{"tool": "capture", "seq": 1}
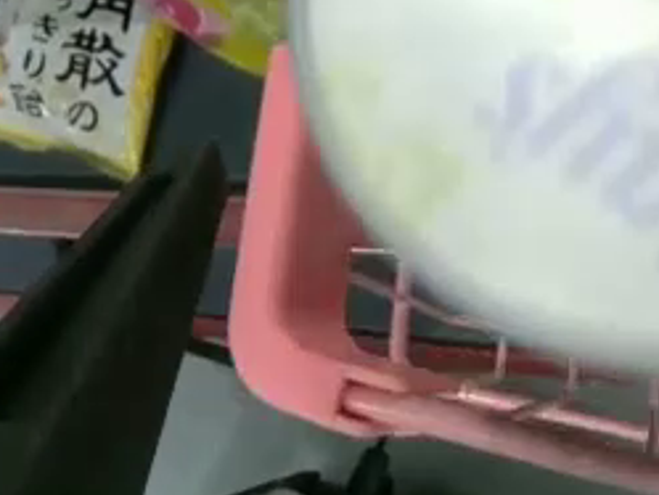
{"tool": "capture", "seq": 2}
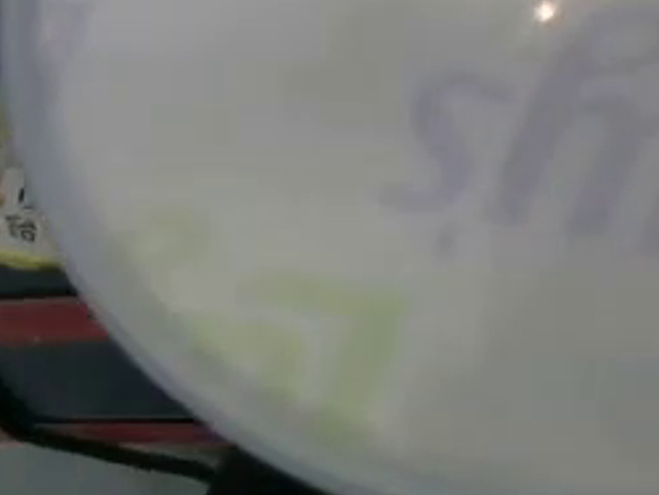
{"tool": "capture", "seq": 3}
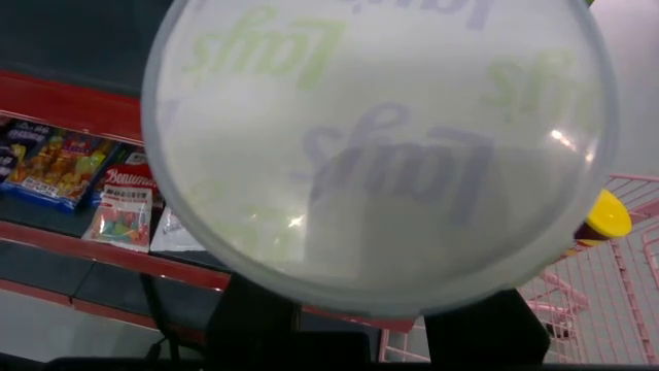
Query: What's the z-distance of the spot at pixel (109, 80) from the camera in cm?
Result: 28.2
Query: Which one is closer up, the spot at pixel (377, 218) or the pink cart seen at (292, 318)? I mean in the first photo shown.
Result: spot at pixel (377, 218)
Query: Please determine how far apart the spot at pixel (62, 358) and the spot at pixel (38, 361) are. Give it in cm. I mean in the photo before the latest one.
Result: 3.2
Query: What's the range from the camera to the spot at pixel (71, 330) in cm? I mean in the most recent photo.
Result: 97.4
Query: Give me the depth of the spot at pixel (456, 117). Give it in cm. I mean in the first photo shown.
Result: 7.1
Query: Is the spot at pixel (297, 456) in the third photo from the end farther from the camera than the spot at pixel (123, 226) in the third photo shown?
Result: Yes.
